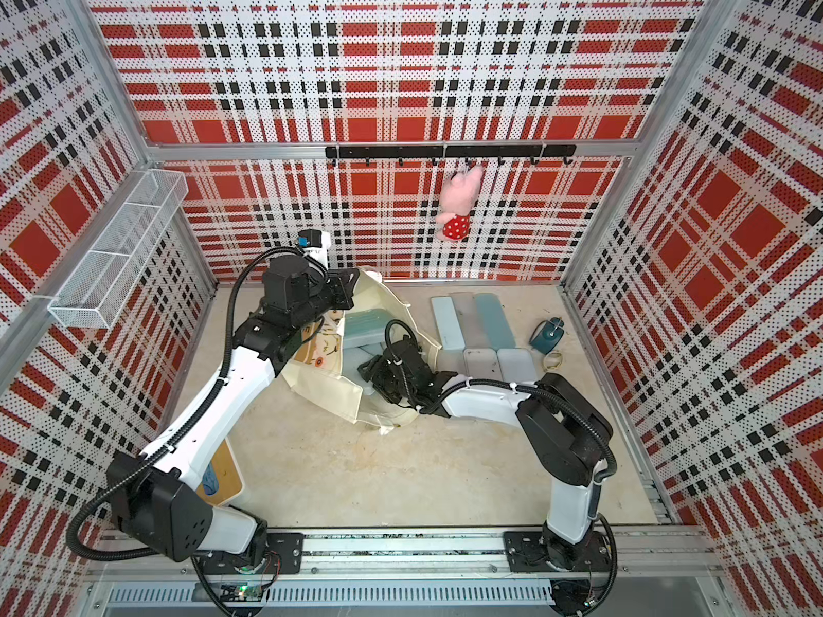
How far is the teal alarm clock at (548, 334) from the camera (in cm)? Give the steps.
Physical size ≈ 10.3 cm
Edges: (534, 348), (563, 319)
Size in pixels = sqrt((563 - 534)^2 + (348 - 319)^2) = 41 px
Focal length ≈ 380 px
Distance = focal length * physical size / size in pixels = 380 * 10.3 / 41 = 95.5 cm
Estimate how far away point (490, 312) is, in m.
1.150
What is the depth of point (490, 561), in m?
0.740
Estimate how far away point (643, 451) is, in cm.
93.1
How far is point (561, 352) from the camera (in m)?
1.033
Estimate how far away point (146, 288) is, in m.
0.938
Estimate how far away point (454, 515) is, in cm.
79.0
